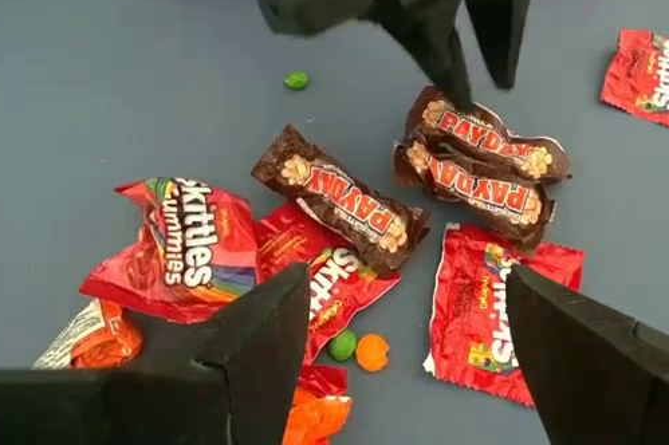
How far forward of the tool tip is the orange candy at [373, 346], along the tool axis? 2.7 inches
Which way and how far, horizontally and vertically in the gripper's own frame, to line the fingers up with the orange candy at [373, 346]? Left: 0.4 inches / down: 3.0 inches
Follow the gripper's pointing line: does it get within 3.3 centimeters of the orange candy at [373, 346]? No
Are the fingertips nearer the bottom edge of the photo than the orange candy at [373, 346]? No
